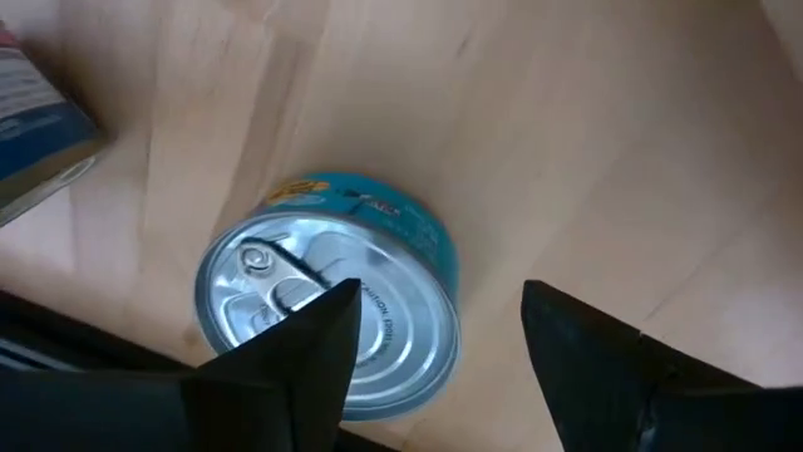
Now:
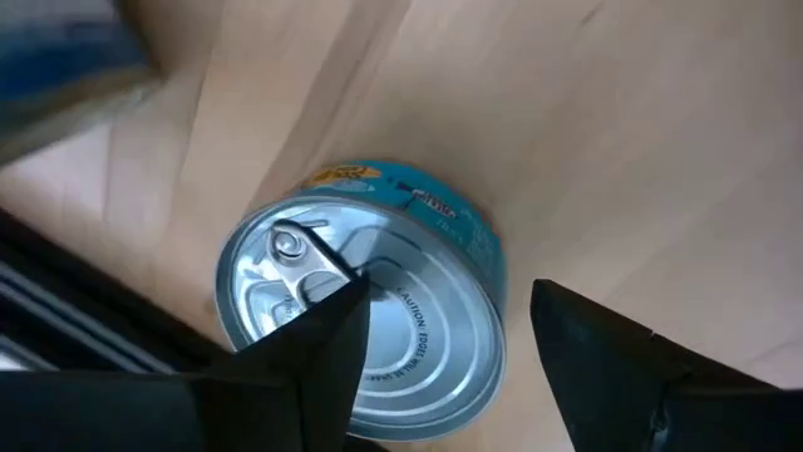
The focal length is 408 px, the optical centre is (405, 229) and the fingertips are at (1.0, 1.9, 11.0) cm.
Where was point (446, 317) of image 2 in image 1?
[406, 304]
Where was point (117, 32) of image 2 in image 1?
[66, 111]
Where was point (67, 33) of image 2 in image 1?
[21, 124]
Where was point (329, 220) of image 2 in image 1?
[290, 232]
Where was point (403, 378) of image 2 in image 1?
[376, 363]
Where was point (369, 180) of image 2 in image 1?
[320, 192]
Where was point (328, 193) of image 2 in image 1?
[285, 209]
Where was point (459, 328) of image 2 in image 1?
[419, 313]
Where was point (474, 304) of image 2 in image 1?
[429, 291]
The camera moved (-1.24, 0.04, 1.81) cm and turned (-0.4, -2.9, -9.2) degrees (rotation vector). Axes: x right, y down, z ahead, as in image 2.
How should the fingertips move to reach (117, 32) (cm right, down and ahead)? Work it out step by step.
In image 1: (66, 111)
Lens distortion: small
Without the rotation = (66, 111) rotated by (0.4, 2.9, 9.2) degrees = (121, 63)
Parallax in y = 63 − 32 = 31 px
Pixels from centre = 63 − 229 = -166 px
Depth = (focal length × move down − pixels from centre × move ahead) / parallax = (408 × 0.04 − (-166) × 1.81) / 31 = (16.32 − (-300.46)) / 31 = 316.78 / 31 = 10.2 cm
Right of the camera = (x − centre x) × depth / focal length = (117 − 405) × 10.2 / 408 = -7.2 cm
Down from the camera = (y − centre y) × depth / focal length = (32 − 229) × 10.2 / 408 = -4.9 cm
Offset = (right, down, depth) − fingertips = (-7.2, -4.9, 10.2) − (1.0, 1.9, 11.0) = (-8.2, -6.8, -0.8) cm
If I closed now, would that point be between the fingertips? no
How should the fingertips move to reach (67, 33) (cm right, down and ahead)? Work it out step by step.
In image 1: (21, 124)
Lens distortion: small
Without the rotation = (21, 124) rotated by (0.4, 2.9, 9.2) degrees = (78, 70)
Parallax in y = 70 − 33 = 37 px
Pixels from centre = 70 − 229 = -159 px
Depth = (focal length × move down − pixels from centre × move ahead) / parallax = (408 × 0.04 − (-159) × 1.81) / 37 = (16.32 − (-287.79)) / 37 = 304.11 / 37 = 8.2 cm
Right of the camera = (x − centre x) × depth / focal length = (67 − 405) × 8.2 / 408 = -6.8 cm
Down from the camera = (y − centre y) × depth / focal length = (33 − 229) × 8.2 / 408 = -3.9 cm
Offset = (right, down, depth) − fingertips = (-6.8, -3.9, 8.2) − (1.0, 1.9, 11.0) = (-7.8, -5.8, -2.8) cm
If I closed now, would that point be between the fingertips? no
